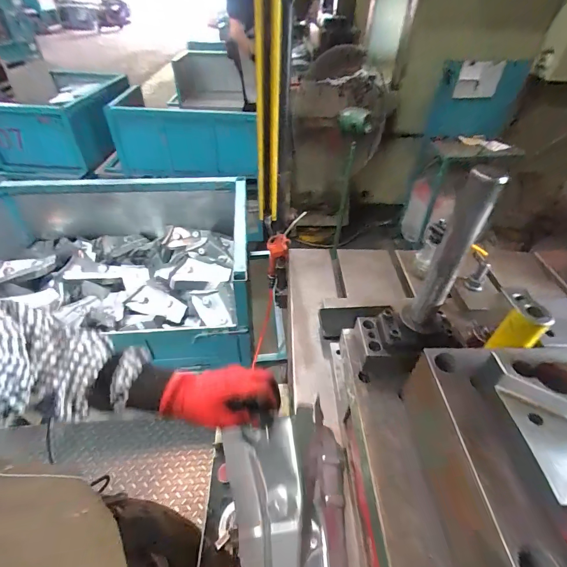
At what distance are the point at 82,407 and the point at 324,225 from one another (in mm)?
2480

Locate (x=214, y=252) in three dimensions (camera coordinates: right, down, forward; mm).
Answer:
(-281, -126, 1306)

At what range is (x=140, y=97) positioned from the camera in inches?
80.67

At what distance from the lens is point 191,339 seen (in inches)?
39.68

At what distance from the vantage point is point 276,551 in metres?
0.371

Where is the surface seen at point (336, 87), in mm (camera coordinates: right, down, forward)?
(363, -1337, 2184)

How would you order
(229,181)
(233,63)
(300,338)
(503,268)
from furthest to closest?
(233,63)
(229,181)
(503,268)
(300,338)

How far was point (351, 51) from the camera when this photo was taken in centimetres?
211.5

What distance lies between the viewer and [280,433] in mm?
407

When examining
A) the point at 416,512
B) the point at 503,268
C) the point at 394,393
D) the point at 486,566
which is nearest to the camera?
the point at 486,566

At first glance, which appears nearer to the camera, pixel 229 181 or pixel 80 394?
pixel 80 394

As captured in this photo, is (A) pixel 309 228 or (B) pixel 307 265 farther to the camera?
(A) pixel 309 228

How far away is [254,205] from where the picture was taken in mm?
2875

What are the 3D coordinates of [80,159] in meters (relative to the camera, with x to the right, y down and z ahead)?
(-1.216, -0.741, 1.922)

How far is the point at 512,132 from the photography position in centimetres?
213.3

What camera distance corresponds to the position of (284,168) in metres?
2.432

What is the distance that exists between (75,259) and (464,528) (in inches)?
54.09

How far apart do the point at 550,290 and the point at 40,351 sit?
40.74 inches

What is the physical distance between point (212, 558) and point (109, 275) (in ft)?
3.556

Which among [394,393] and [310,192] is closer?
[394,393]

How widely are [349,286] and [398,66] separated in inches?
75.72

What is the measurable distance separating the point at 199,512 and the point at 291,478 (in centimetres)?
39.9

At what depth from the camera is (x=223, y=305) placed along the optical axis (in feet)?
3.585
